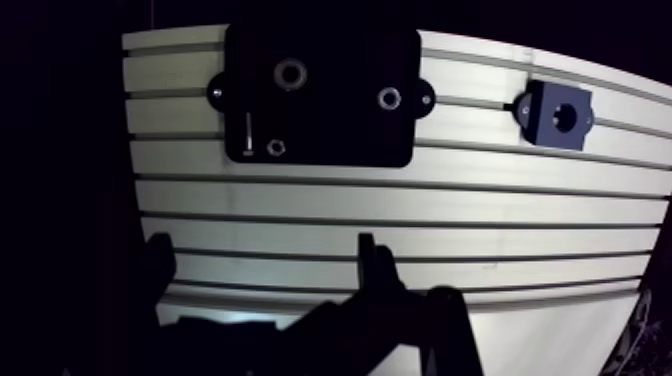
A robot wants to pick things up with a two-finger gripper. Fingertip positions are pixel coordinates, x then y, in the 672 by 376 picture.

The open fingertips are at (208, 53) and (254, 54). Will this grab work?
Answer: Yes

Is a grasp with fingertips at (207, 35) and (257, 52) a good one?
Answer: Yes

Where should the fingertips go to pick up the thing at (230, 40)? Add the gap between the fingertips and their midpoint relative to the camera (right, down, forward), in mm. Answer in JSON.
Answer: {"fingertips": [[215, 56], [244, 62]], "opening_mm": 32, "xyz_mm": [-106, -145, 371]}

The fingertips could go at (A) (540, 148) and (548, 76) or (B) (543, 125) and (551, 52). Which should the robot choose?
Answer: A

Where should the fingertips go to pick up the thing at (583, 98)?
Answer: [[543, 149], [553, 76]]

